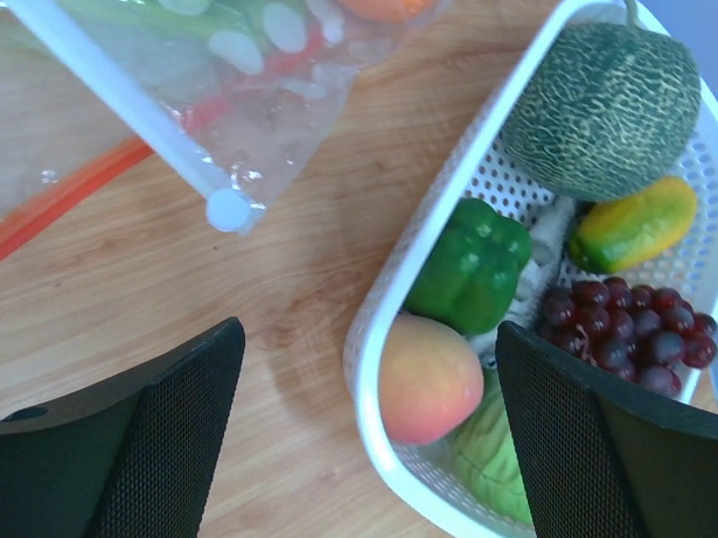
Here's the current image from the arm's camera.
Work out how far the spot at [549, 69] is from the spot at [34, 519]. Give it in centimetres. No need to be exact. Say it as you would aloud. thirty-one centimetres
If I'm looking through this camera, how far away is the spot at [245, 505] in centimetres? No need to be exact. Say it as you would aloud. twenty-seven centimetres
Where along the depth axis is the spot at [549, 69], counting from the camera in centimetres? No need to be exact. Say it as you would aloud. twenty-eight centimetres
